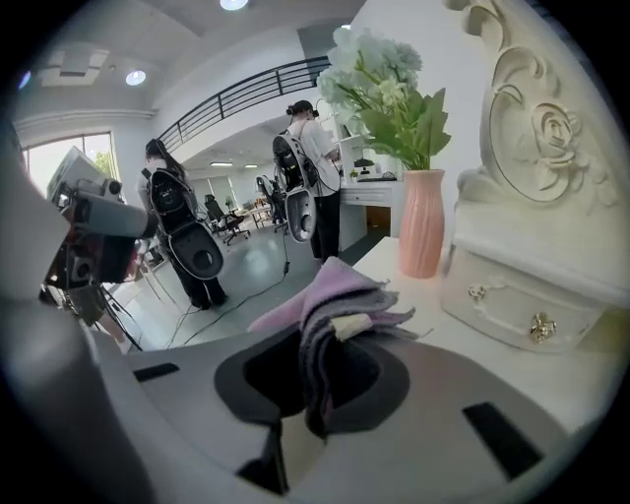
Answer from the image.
Tell me which of the surface at [270, 306] and the surface at [316, 154] is more distant from the lens. The surface at [270, 306].
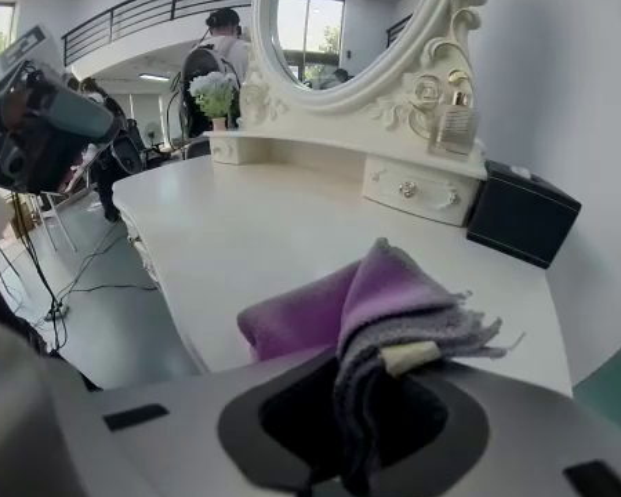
Tell me which of the surface at [268, 91] and the surface at [214, 213] is more distant from the lens. The surface at [268, 91].
